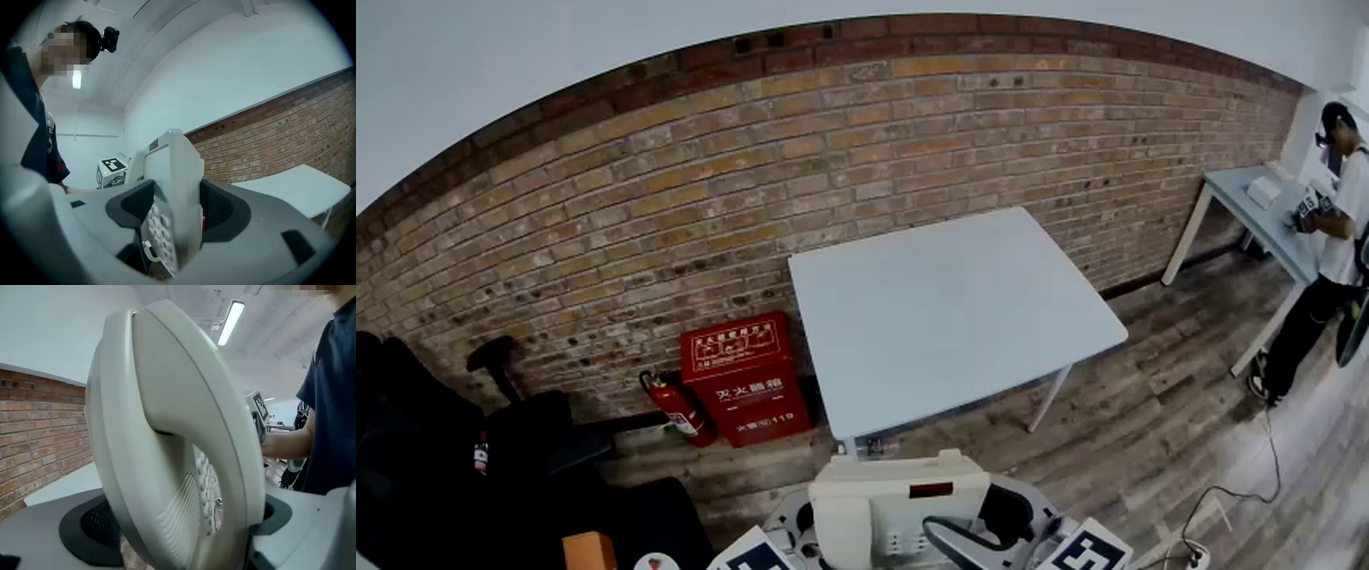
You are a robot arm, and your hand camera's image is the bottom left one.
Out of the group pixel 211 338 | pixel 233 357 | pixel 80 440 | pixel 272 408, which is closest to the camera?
pixel 80 440

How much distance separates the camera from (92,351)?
63.7 centimetres

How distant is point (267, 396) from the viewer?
3.088 metres

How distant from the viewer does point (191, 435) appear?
0.064 metres

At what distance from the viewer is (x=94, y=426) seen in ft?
0.190

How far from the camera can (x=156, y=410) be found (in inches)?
2.54

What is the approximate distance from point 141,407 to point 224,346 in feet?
12.209

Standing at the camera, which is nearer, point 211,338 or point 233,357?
point 211,338

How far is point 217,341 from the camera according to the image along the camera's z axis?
2.169m

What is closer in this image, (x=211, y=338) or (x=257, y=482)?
(x=257, y=482)

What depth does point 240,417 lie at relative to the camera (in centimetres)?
5.4

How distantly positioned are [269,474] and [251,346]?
360.0cm

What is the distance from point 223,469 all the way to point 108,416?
7.5 centimetres

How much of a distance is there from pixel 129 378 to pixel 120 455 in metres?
0.045

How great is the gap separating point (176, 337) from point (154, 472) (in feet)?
0.286

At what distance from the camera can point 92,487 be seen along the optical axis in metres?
0.501

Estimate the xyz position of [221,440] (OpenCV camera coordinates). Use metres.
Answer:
(0.024, 0.007, 0.057)

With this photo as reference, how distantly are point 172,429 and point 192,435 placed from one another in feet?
0.041

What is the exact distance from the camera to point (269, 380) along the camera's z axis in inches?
111.45

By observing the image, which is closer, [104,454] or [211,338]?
[104,454]

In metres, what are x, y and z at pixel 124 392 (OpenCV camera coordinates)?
(-0.030, -0.020, 0.057)

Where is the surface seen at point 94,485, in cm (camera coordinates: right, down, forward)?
(-52.2, 35.9, 52.7)

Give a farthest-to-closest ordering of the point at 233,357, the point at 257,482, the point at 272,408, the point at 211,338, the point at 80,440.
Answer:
the point at 272,408, the point at 233,357, the point at 211,338, the point at 80,440, the point at 257,482
